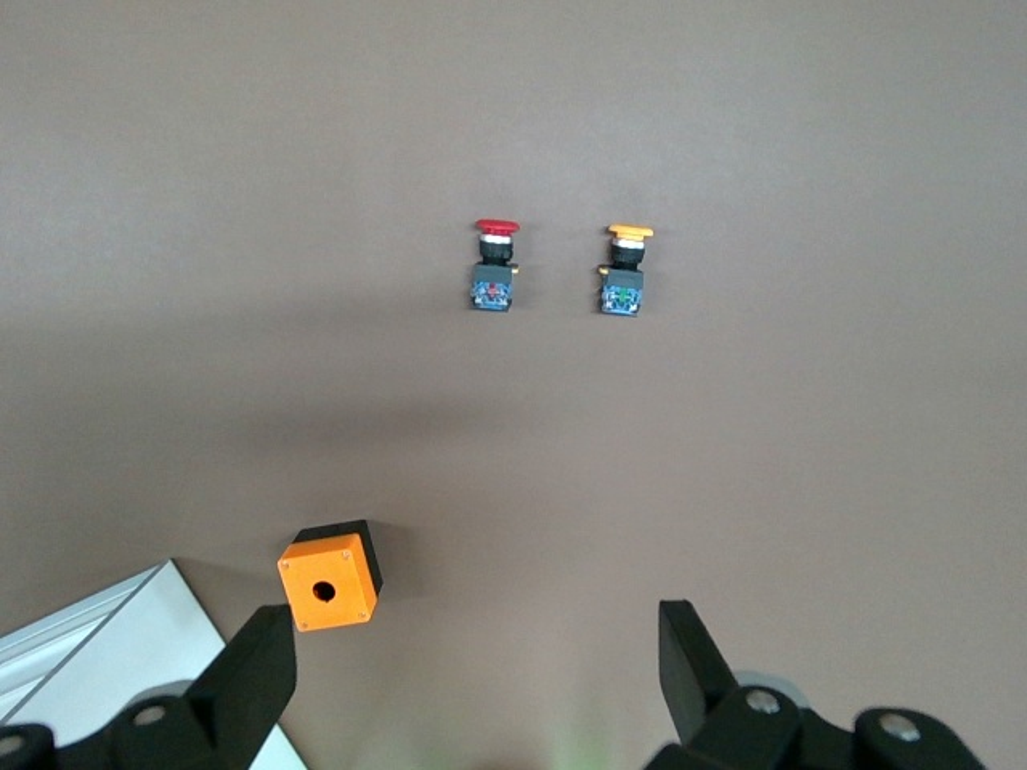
To move the orange box at x=329, y=570 toward the middle of the image, do I slide it left or right?
[a] right
[b] left

[a]

Would swinging the camera left bring the orange box at x=329, y=570 closer to the middle of the image?
[a] no
[b] yes

[b]

